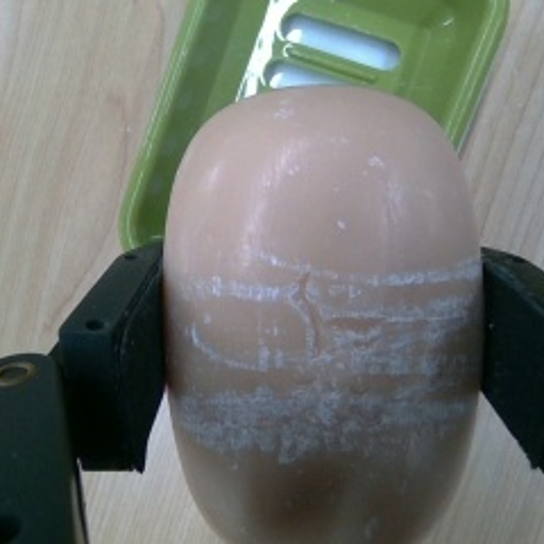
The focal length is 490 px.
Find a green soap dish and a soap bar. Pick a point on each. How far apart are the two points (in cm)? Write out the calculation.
Green soap dish: pixel (409, 48), depth ≈ 16.9 cm
Soap bar: pixel (325, 334), depth ≈ 6.8 cm
Gap across the image ≈ 9.5 cm
Depth gap = 16.9 - 6.8 = 10.1 cm
Distance = sqrt(gap across the image^2 + depth gap^2) = sqrt(9.5^2 + 10.1^2) = 13.9 cm
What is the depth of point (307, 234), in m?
0.067
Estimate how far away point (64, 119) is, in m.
0.194
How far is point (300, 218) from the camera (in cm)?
6.7
